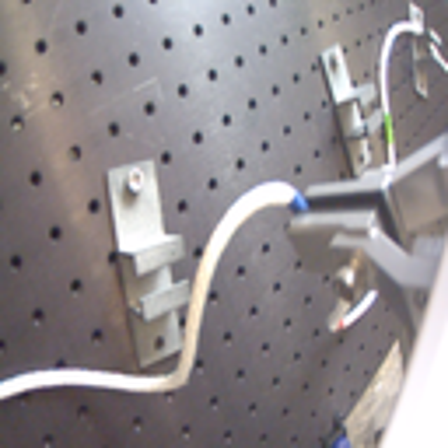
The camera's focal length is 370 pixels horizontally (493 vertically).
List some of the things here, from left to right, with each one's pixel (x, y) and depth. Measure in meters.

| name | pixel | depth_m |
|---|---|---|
| metal bracket | [145, 250] | 0.179 |
| metal bracket | [348, 99] | 0.286 |
| metal bracket | [421, 50] | 0.391 |

